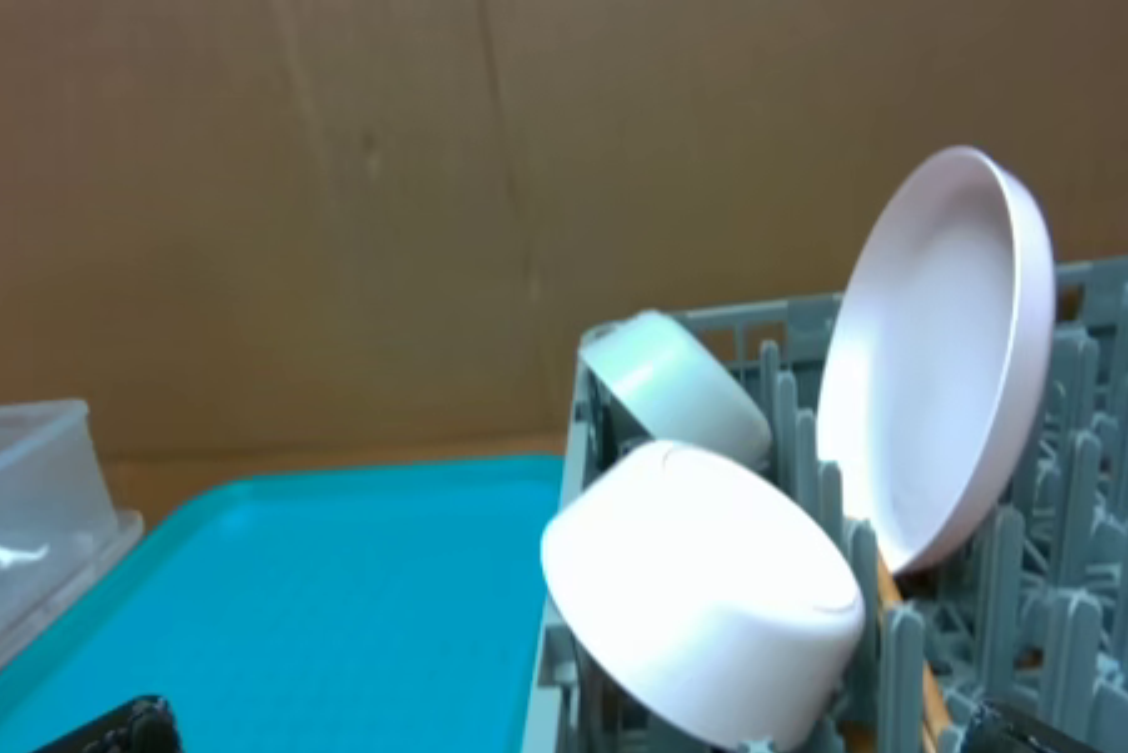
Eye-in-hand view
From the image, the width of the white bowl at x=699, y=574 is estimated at four inches.
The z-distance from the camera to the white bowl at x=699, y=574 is ten inches.
